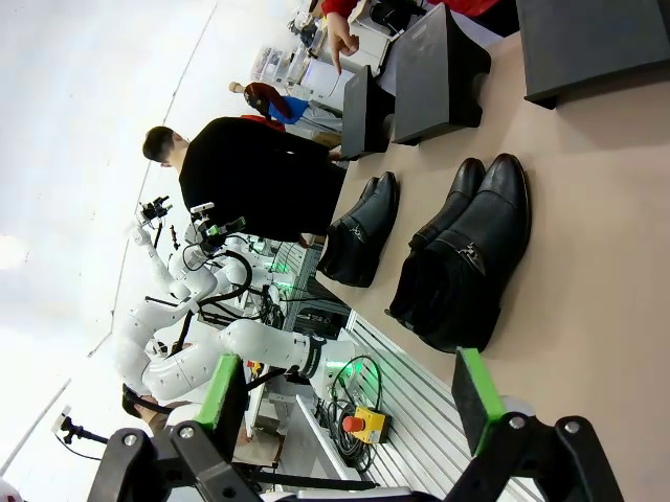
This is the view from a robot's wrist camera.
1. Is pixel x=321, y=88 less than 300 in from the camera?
Yes.
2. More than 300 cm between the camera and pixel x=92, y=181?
Yes.
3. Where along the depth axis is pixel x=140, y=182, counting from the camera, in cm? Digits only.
387.1
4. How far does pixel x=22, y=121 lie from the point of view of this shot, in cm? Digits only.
312.8
